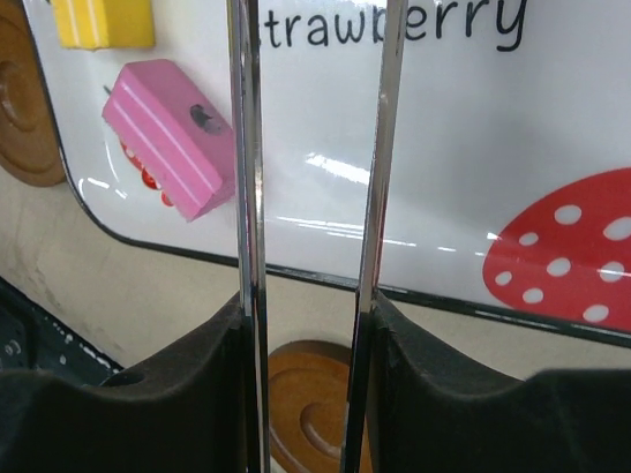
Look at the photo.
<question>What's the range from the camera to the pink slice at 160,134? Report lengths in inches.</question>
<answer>The pink slice at 160,134 sits about 8 inches away.</answer>
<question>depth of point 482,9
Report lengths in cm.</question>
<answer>Its depth is about 15 centimeters.</answer>
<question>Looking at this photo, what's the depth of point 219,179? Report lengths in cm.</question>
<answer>19 centimeters, roughly.</answer>
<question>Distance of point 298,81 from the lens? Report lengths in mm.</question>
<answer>It's about 186 millimeters away.</answer>
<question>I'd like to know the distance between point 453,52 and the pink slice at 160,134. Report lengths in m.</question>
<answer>Roughly 0.12 meters.</answer>
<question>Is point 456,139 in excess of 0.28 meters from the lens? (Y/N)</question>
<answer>N.</answer>
